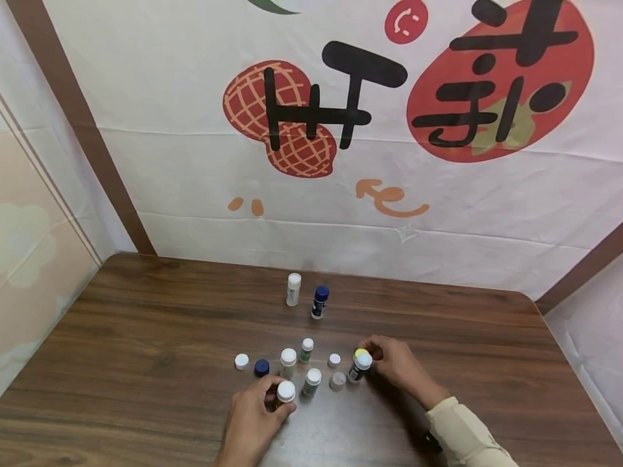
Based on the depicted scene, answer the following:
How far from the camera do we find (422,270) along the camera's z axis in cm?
73.5

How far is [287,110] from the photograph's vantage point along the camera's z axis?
463 mm

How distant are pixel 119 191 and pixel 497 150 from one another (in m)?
0.672

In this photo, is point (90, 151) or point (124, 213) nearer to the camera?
point (90, 151)

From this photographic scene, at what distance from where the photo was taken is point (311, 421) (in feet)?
1.672

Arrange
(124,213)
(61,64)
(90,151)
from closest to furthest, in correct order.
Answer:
(61,64)
(90,151)
(124,213)

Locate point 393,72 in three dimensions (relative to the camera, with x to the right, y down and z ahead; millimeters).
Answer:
(110, -244, 430)

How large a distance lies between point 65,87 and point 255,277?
0.509 m

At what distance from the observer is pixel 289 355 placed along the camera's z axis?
493 mm

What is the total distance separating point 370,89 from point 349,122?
58mm

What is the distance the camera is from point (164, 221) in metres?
0.634

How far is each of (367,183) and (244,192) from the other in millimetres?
226

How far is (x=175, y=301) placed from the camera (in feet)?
2.129

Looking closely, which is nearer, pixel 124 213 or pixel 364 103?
pixel 364 103

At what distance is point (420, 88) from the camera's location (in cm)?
44.8

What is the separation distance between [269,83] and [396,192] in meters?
0.300

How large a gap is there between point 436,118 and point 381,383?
49.9cm

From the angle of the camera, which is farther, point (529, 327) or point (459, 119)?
point (529, 327)

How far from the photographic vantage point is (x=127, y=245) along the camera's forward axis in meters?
0.722

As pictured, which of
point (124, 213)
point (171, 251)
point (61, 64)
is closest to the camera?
point (61, 64)

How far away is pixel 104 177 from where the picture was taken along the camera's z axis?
1.828ft

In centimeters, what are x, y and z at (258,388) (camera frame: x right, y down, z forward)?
(-7.2, 23.6, 42.3)

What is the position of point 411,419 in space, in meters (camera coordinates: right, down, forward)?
(0.163, 0.340, 0.524)
